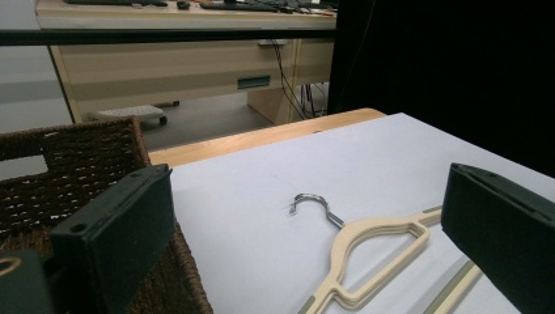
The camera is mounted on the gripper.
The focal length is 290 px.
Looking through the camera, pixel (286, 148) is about 53 cm away.
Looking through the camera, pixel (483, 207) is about 7 cm away.
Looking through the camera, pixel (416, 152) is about 55 cm away.
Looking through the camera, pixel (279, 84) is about 174 cm away.
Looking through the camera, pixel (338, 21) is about 141 cm away.
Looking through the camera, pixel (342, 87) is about 159 cm away.
